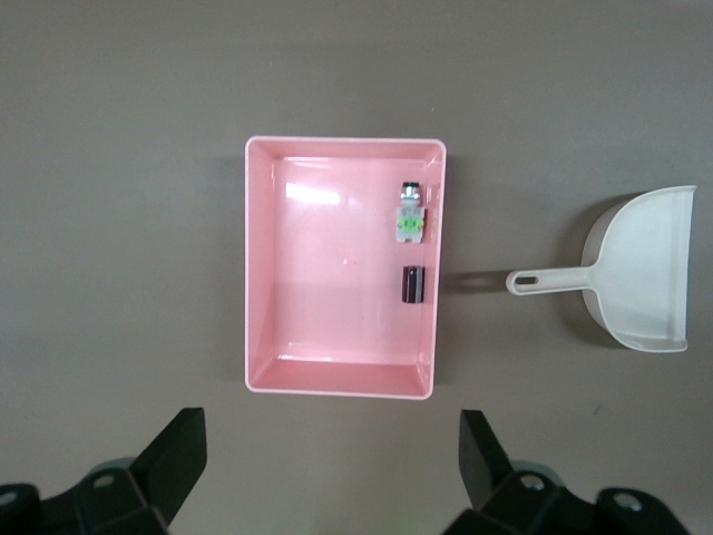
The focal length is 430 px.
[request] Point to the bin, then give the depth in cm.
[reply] x=263, y=268, 60 cm
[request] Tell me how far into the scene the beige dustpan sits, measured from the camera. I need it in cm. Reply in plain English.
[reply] The beige dustpan sits 62 cm from the camera.
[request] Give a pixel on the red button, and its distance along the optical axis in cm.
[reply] I can't see the red button here.
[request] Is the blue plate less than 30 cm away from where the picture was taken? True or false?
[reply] The camera can't see the blue plate from here.
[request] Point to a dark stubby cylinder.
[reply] x=412, y=283
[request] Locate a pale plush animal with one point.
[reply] I'd need a view that shows the pale plush animal, and this one doesn't.
